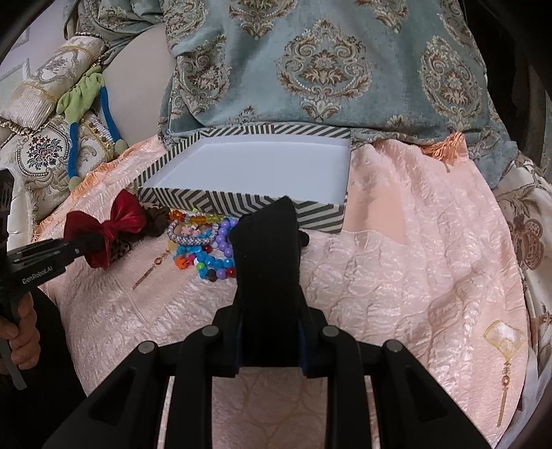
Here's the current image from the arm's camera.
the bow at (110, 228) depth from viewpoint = 0.189 m
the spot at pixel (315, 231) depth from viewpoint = 0.212 m
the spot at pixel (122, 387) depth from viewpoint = 0.044 m
